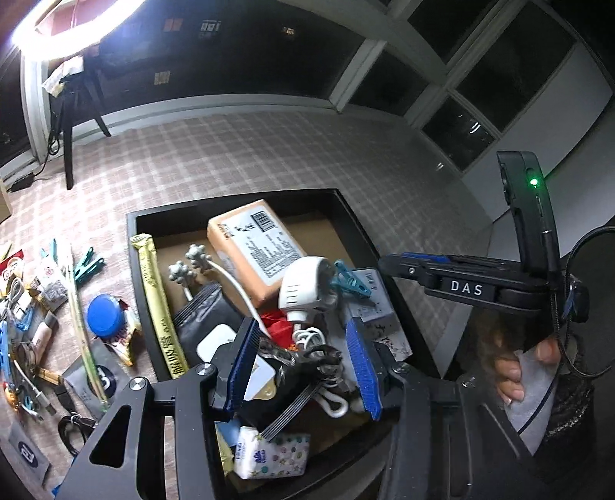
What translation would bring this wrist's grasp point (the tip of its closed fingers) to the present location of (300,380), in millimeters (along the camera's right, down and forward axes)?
(-3, 76, 64)

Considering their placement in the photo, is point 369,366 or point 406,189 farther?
point 406,189

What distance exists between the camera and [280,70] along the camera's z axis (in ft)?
1.539

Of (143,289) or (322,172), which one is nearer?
(143,289)

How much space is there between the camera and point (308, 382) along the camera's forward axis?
0.198m

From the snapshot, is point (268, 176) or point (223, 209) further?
point (268, 176)

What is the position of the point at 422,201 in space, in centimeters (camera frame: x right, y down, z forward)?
(34.1, -16.7, 60.9)

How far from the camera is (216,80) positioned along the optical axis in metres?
0.400

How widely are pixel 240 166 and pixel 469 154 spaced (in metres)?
1.165

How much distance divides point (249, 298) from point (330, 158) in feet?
1.310

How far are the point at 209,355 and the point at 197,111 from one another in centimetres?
49.6

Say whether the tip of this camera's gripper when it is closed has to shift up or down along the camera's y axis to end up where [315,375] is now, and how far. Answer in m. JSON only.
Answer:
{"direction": "down", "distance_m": 0.074}

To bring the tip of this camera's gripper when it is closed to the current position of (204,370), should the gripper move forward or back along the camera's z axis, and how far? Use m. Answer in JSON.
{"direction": "back", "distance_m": 0.057}

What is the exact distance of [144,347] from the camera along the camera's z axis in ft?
0.640

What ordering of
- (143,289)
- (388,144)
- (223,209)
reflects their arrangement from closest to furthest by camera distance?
(143,289) → (223,209) → (388,144)

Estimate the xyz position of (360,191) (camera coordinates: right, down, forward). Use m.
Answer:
(0.122, -0.147, 0.486)

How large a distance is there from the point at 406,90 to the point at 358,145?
0.545 m

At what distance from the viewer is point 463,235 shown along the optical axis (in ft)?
2.129

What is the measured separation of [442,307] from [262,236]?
0.391 meters

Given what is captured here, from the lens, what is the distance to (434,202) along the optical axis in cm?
65.5

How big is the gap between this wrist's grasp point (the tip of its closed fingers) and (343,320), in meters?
0.140

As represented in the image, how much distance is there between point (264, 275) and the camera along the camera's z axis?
24.3 centimetres

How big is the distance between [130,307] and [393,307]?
13.18 inches

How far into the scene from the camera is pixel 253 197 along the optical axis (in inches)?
11.67

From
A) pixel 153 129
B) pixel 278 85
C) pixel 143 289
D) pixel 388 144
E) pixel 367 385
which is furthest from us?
pixel 388 144

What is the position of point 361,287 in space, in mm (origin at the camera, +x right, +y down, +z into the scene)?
(67, 33, 271)

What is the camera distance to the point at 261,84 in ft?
1.578
